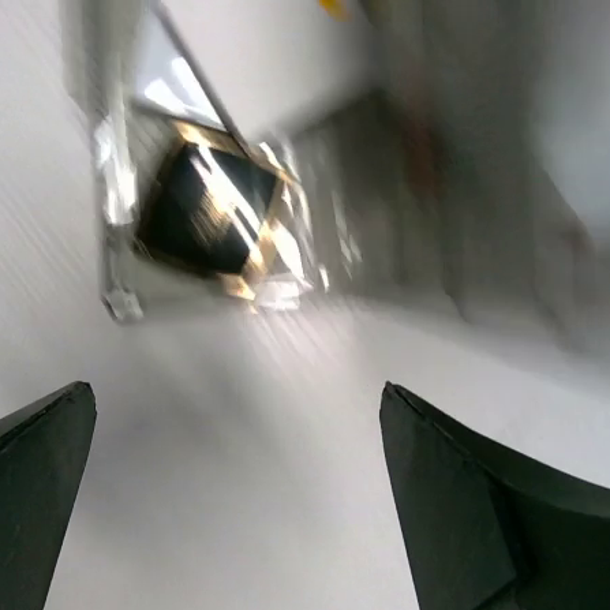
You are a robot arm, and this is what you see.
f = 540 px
The side of the gripper that the compact @ 212,212 is on is the left.
